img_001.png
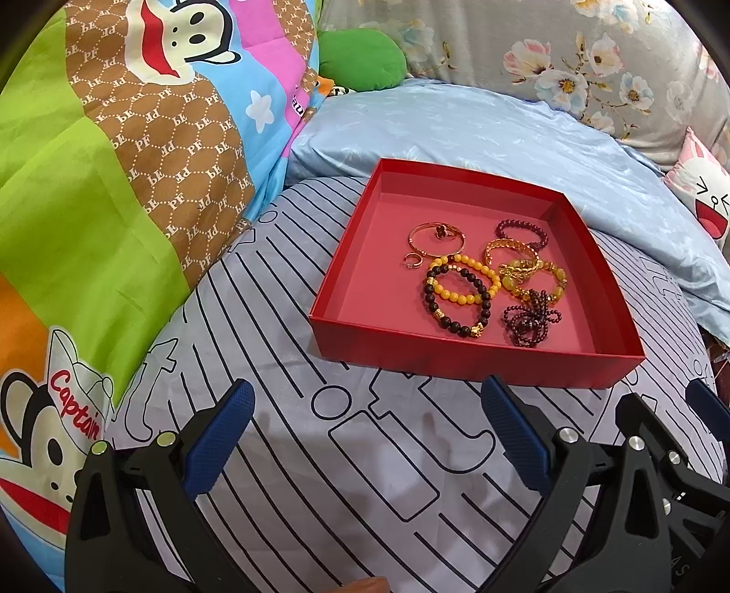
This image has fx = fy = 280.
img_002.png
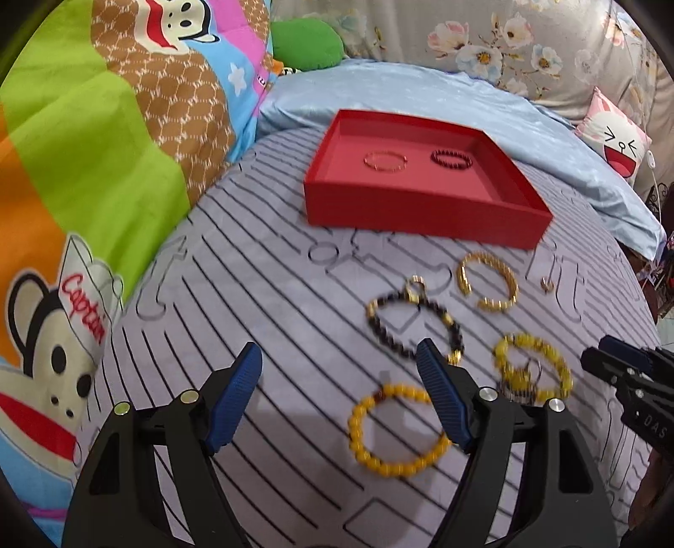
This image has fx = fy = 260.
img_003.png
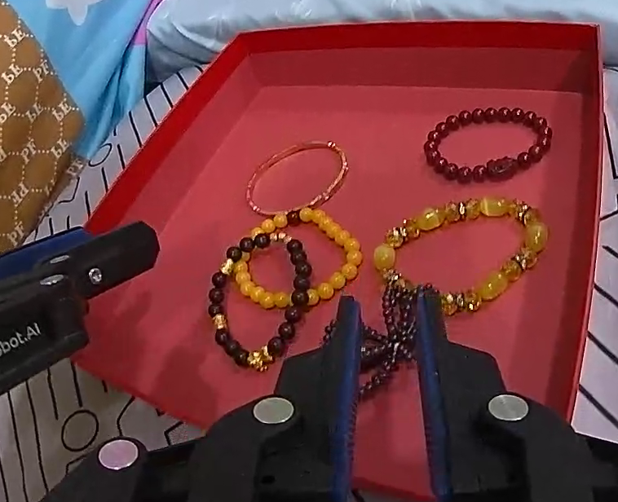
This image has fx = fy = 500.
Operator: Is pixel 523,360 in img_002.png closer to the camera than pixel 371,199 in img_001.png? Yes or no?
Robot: yes
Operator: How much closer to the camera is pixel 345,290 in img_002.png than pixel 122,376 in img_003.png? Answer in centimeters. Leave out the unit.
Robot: 5.6
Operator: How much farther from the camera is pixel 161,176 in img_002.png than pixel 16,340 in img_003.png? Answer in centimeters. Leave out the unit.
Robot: 11.4
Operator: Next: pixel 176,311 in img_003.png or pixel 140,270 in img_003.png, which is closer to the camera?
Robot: pixel 140,270 in img_003.png
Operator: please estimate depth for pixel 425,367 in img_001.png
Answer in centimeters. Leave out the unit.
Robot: 17.5
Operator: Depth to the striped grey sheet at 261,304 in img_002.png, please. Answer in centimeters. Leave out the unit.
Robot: 18.8
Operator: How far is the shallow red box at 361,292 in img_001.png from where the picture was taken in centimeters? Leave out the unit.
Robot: 23.5
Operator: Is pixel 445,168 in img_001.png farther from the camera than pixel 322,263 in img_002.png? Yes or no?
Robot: yes
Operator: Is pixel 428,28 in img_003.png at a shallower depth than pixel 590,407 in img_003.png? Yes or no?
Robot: no
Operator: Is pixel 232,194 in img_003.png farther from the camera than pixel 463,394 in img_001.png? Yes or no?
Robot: yes
